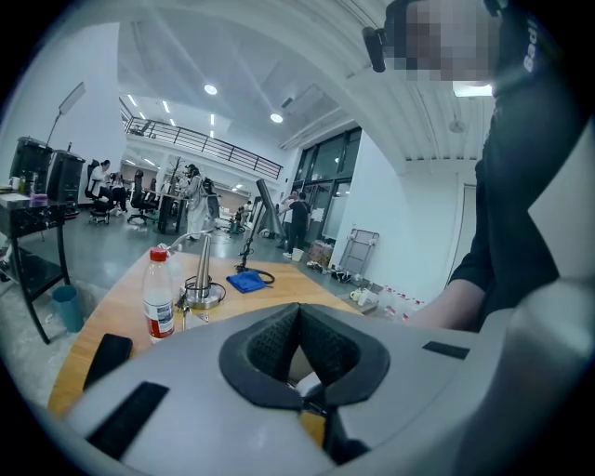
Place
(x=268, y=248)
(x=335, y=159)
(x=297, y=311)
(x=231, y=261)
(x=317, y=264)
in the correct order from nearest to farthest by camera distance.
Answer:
(x=297, y=311) → (x=231, y=261) → (x=317, y=264) → (x=268, y=248) → (x=335, y=159)

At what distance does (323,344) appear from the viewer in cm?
7.3

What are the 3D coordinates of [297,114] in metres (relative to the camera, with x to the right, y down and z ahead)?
(-0.012, -4.145, 3.915)

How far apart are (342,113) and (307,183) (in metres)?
2.536

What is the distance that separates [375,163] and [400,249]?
6.373 ft

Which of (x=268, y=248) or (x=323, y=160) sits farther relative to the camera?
(x=323, y=160)

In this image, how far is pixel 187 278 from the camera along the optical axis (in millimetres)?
484

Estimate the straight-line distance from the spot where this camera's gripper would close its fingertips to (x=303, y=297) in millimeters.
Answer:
598

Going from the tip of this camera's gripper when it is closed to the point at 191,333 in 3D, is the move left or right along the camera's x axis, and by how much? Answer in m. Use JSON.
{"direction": "left", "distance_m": 0.065}

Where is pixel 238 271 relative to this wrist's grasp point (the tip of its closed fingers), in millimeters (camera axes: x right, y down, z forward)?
(-321, 137, 593)

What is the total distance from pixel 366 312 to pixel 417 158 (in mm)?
2769

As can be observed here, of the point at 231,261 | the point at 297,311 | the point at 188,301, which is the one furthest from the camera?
the point at 231,261

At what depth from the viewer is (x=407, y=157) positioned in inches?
78.27

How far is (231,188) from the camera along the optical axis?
4952 mm

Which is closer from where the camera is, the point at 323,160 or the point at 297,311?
the point at 297,311

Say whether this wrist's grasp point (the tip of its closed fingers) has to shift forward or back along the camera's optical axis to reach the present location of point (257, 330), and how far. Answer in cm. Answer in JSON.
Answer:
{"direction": "back", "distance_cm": 4.4}

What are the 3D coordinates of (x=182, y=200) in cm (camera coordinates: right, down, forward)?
(-231.6, -72.5, 233.4)

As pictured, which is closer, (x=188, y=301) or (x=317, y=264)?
(x=188, y=301)

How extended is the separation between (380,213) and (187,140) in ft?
20.849

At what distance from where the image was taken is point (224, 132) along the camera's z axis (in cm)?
422.8

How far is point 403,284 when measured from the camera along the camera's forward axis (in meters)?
1.928

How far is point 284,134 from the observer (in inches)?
201.68

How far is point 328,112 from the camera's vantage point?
137.09 inches

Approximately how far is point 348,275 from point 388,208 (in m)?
1.483

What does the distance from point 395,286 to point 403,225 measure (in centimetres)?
106.6

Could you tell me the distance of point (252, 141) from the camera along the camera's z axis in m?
4.878

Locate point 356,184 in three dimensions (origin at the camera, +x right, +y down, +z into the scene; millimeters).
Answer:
(1370, -1199, 3010)
